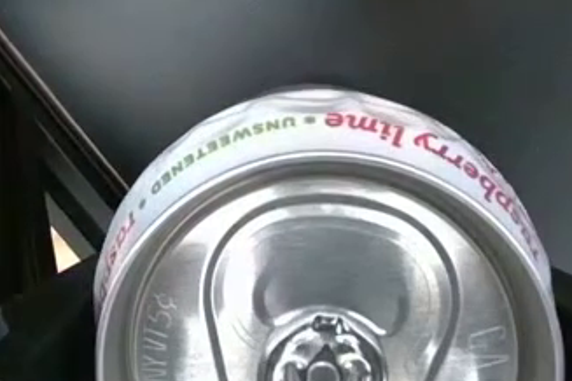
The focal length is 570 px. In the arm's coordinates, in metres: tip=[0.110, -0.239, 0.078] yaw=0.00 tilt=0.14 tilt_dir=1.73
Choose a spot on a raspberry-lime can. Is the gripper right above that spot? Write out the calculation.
Raspberry-lime can: at (326, 310)
Going straight down, the gripper lands at: (304, 265)
Gap right in the image ≈ 0.001 m
Gap up in the image ≈ 0.007 m, after correcting for the viewing angle (in raw pixels, the point is below the landing spot)
Image right, in the arm's axes = (cos(yaw), sin(yaw)) = (cos(0.00), sin(0.00)) = (1.000, 0.000)
Image up, in the arm's axes = (-sin(yaw), cos(yaw)) = (0.000, 1.000)
Move = gap right * image right + gap up * image up = 0.001 * (1.000, 0.000) + 0.007 * (0.000, 1.000) = (0.001, 0.007) m
New position = tip + move = (0.110, -0.239) + (0.001, 0.007) = (0.111, -0.232) m
Distance to move = sqrt(0.001^2 + 0.007^2) = 0.007 m
Lined up (within 0.02 m)? 0.007 < 0.02, so yes
